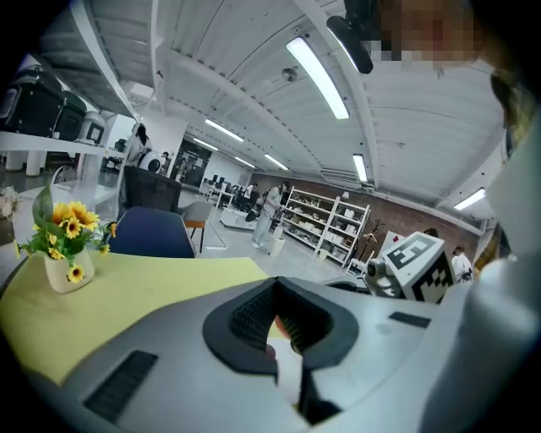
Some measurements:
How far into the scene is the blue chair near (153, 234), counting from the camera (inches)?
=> ~19.2 inches
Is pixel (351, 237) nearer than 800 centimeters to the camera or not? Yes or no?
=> yes
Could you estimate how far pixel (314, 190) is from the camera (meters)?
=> ~4.778 meters
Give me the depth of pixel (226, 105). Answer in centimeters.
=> ~245.5 centimeters
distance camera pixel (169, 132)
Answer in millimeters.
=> ~3377 millimeters
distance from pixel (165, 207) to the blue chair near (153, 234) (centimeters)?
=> ~45.2 centimeters
